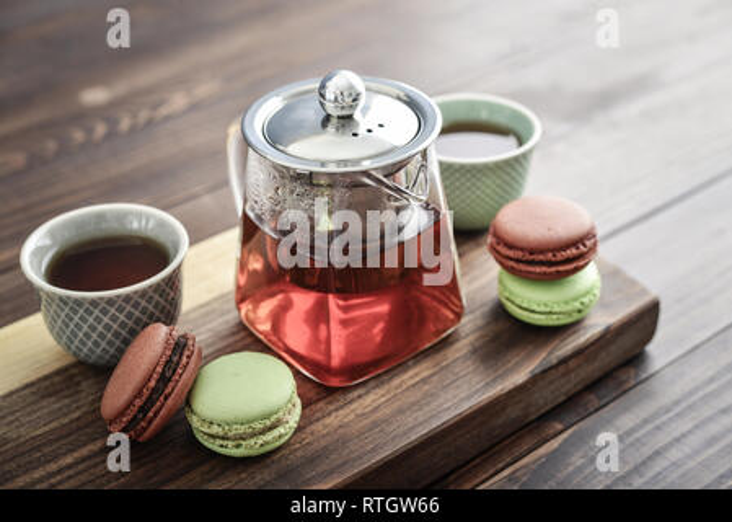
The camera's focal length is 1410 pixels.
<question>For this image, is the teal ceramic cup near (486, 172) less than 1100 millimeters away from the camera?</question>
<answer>yes</answer>
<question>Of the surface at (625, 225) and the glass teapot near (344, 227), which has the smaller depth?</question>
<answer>the glass teapot near (344, 227)</answer>
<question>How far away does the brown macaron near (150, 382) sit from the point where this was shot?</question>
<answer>approximately 53.5 centimeters</answer>
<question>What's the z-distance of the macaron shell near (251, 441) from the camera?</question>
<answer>approximately 54.1 centimeters</answer>
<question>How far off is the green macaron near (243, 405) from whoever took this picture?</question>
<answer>approximately 53.8 centimeters</answer>
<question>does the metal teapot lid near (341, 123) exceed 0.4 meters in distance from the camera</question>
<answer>yes</answer>
